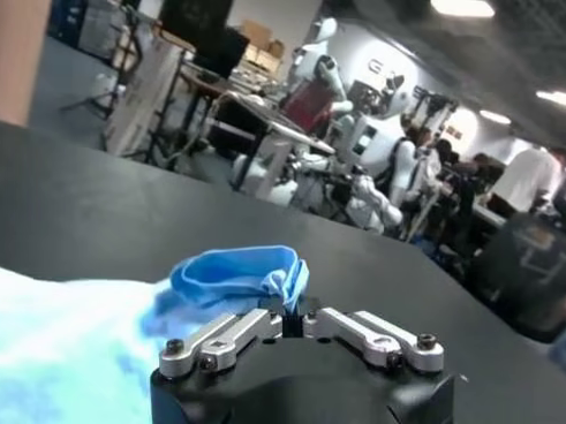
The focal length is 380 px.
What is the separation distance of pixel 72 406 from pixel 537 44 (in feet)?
19.56

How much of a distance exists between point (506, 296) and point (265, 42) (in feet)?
18.89

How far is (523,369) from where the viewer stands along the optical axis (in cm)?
57.0

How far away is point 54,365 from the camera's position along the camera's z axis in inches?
8.61

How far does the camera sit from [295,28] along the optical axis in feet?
20.25

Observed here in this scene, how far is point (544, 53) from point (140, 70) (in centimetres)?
487.7

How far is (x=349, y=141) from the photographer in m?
2.12

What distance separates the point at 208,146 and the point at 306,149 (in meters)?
1.94

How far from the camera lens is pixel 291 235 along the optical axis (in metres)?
0.60

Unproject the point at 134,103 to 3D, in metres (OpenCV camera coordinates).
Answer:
(-0.997, -0.728, 2.503)

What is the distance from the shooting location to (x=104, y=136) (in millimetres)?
2872

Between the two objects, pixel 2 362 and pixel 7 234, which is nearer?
pixel 2 362

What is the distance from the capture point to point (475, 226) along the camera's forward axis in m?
2.94

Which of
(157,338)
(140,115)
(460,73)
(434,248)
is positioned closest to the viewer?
(157,338)

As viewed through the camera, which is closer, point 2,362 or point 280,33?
point 2,362

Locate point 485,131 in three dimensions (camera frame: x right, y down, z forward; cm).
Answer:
(310.1, -122.5, 584.0)

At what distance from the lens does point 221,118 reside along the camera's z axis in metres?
4.02

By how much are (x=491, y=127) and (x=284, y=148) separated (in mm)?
5185

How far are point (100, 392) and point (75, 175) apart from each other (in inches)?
12.08

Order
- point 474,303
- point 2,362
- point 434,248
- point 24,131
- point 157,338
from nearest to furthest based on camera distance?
point 2,362, point 157,338, point 24,131, point 474,303, point 434,248

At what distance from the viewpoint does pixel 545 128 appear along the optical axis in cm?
563.6

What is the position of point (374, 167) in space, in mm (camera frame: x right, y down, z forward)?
(483, -236, 2029)
